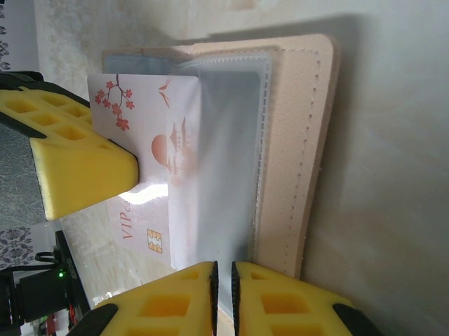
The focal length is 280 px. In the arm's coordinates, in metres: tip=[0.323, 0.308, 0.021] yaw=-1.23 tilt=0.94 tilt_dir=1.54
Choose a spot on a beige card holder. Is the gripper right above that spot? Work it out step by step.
Beige card holder: pixel (302, 139)
Spot straight below the gripper: (230, 273)
Offset right in the picture: about 0.026 m
Offset up in the picture: about 0.047 m
Picture right, in the arm's axes = (cos(yaw), sin(yaw)) = (cos(-1.23), sin(-1.23)) = (0.334, -0.942)
Picture up, in the arm's axes = (-sin(yaw), cos(yaw)) = (0.942, 0.334)
Move = offset right * picture right + offset up * picture up = 0.026 * (0.334, -0.942) + 0.047 * (0.942, 0.334) = (0.053, -0.009) m
Goal = tip + move = (0.323, 0.308) + (0.053, -0.009) = (0.376, 0.299) m
Distance to move = sqrt(0.053^2 + (-0.009)^2) = 0.054 m
Lined up (within 0.02 m)? 0.054 >= 0.02, so no
